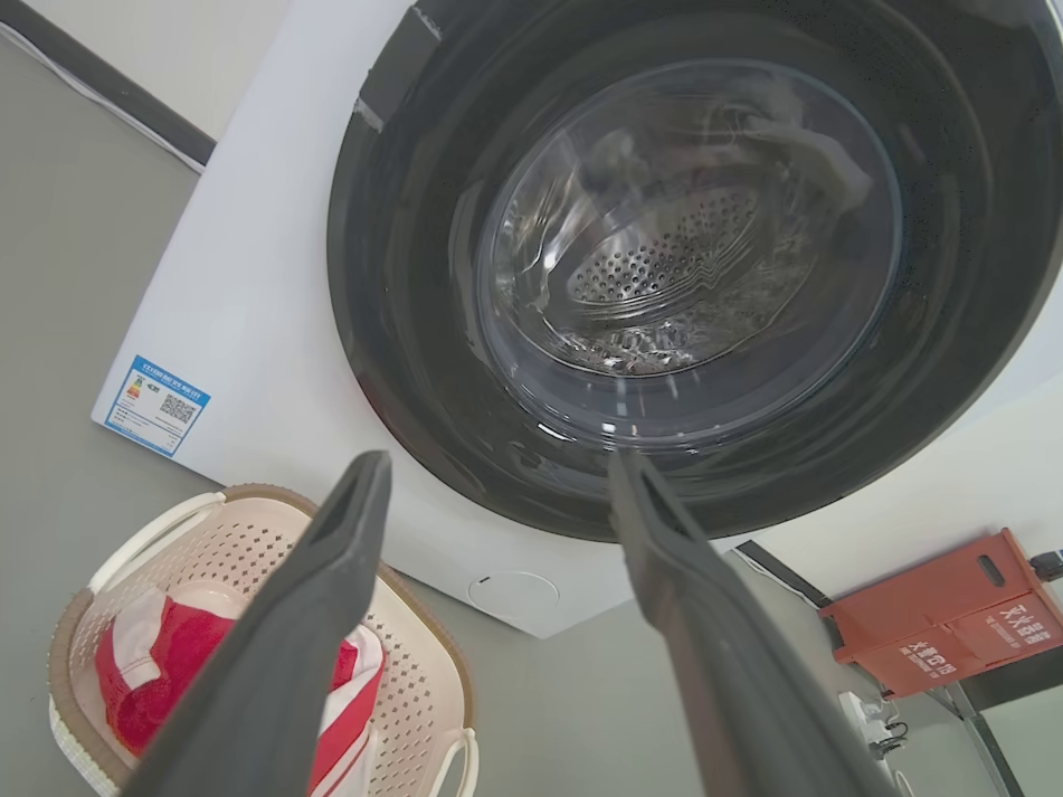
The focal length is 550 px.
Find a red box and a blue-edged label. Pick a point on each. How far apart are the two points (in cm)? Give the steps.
Red box: at (964, 613), depth: about 118.7 cm
Blue-edged label: at (159, 404), depth: about 50.7 cm
Difference across the image: about 145.1 cm
Depth difference = 118.7 - 50.7 = 68.0 cm
Distance = sqrt(difference across the image^2 + depth difference^2) = sqrt(145.1^2 + 68.0^2) = 160.2 cm
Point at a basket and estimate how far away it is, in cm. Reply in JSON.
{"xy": [224, 538], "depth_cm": 47.6}
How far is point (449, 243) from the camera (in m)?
0.38
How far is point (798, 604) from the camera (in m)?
1.38
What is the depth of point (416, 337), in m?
0.41
